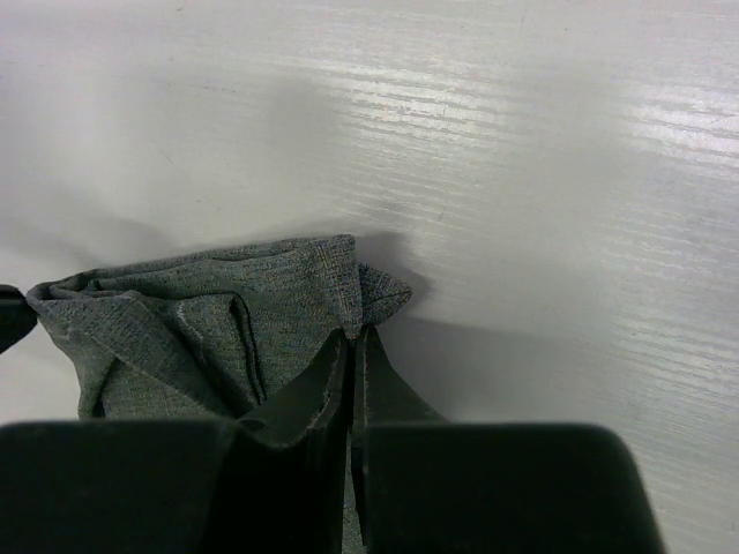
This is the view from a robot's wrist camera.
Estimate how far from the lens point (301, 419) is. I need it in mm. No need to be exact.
77
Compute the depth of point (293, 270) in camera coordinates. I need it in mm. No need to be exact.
148
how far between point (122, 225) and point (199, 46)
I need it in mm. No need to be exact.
81
